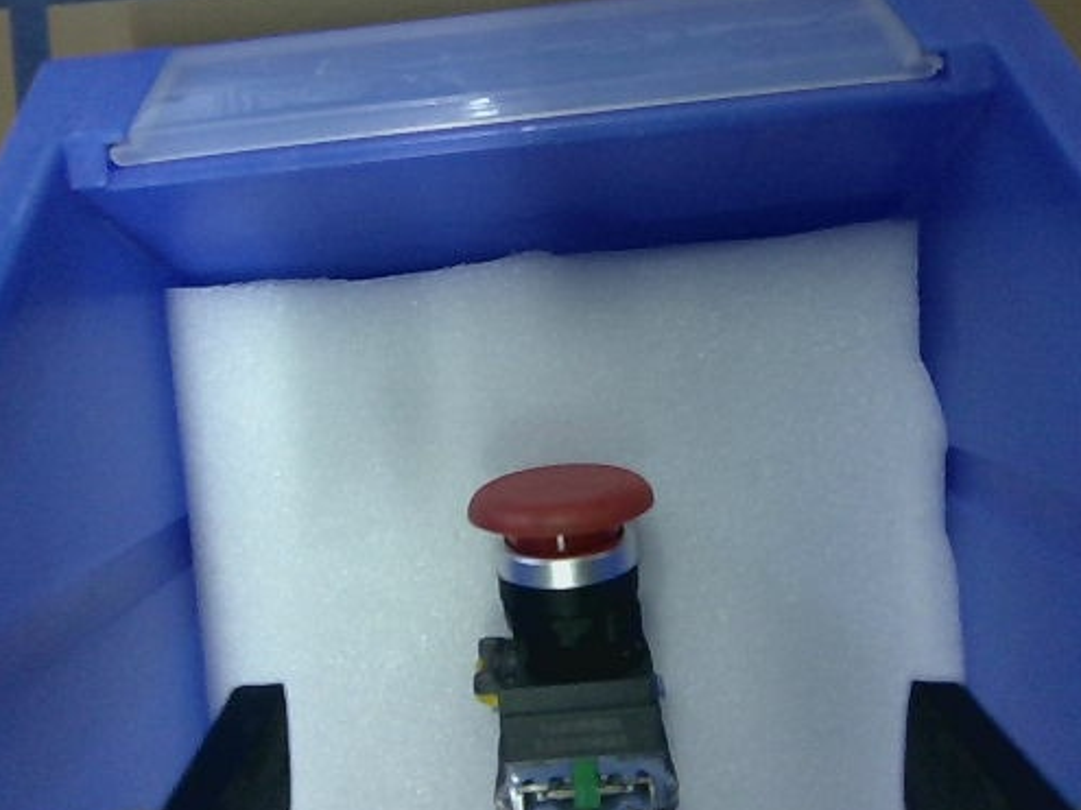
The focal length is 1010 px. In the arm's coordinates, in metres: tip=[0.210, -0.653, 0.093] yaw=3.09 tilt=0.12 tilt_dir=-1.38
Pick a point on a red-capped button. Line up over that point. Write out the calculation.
Red-capped button: pixel (562, 509)
Going straight down, the gripper lands at: (597, 627)
Error right in the image ≈ -0.006 m
Error up in the image ≈ 0.024 m
Image right, in the arm's axes = (cos(yaw), sin(yaw)) = (cos(3.09), sin(3.09)) = (-0.999, 0.052)
Image up, in the arm's axes = (-sin(yaw), cos(yaw)) = (-0.052, -0.999)
Move = error right × image right + error up × image up = -0.006 × (-0.999, 0.052) + 0.024 × (-0.052, -0.999) = (0.005, -0.024) m
Target = tip + move = (0.210, -0.653) + (0.005, -0.024) = (0.215, -0.677) m
Distance to move = √(0.005² + (-0.024)²) = 0.025 m
Lined up to begin with (within 0.02 m)? 0.025 ≥ 0.02, so no
